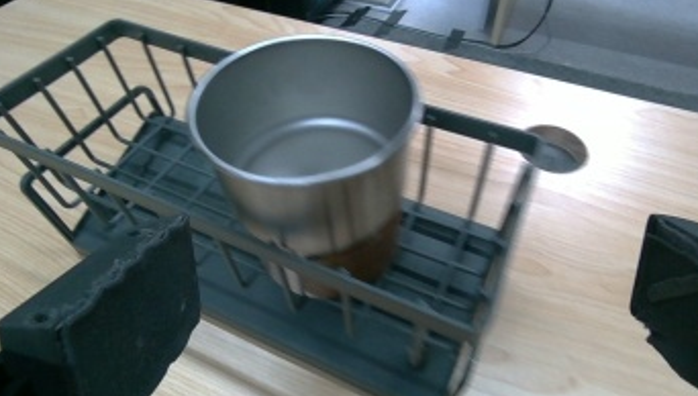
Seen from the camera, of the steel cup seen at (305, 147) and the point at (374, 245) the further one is the steel cup seen at (305, 147).
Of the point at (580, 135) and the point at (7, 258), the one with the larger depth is the point at (580, 135).
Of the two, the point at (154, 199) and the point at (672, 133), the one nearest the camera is the point at (154, 199).
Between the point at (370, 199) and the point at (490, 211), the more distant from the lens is the point at (490, 211).
